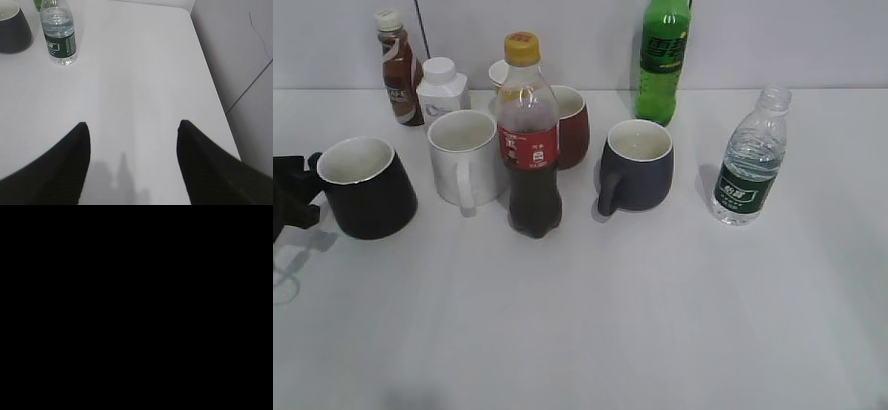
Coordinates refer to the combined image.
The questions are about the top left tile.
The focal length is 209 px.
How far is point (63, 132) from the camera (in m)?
0.361
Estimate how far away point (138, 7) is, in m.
0.625
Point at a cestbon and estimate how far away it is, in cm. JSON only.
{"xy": [59, 32], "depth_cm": 37.3}
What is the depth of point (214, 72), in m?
0.556
